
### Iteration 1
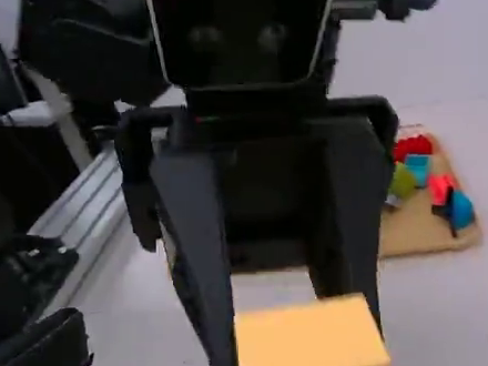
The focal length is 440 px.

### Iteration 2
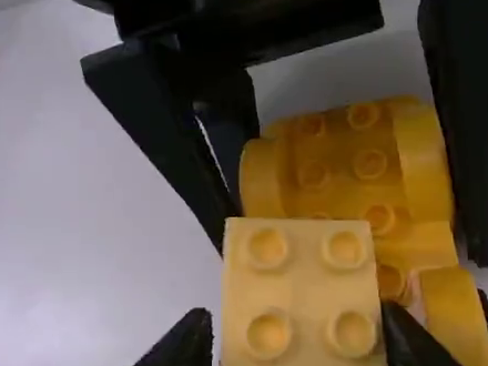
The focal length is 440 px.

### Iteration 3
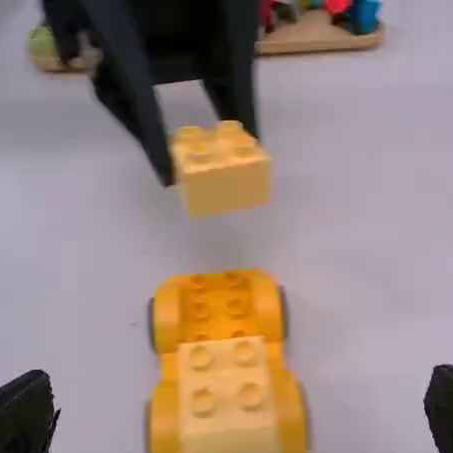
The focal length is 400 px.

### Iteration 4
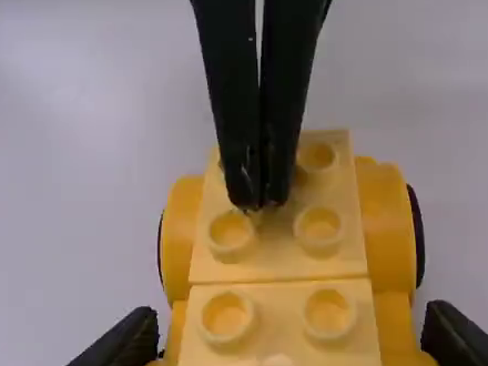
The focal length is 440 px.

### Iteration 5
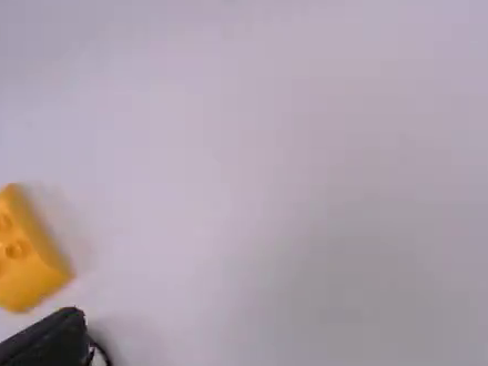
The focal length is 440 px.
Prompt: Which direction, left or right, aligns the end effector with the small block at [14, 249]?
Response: left

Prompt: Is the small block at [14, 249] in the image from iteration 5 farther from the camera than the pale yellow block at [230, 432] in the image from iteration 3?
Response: yes

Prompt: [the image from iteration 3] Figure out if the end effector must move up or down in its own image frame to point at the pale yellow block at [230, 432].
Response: down

